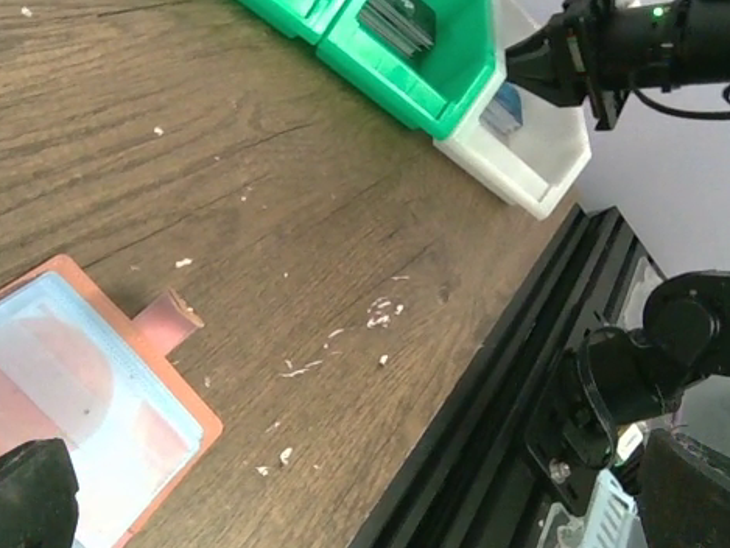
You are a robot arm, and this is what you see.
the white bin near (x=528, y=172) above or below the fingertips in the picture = above
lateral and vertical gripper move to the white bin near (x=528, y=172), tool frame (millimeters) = right 141, down 78
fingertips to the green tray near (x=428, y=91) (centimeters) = 38.9
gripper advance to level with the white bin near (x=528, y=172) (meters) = 0.404
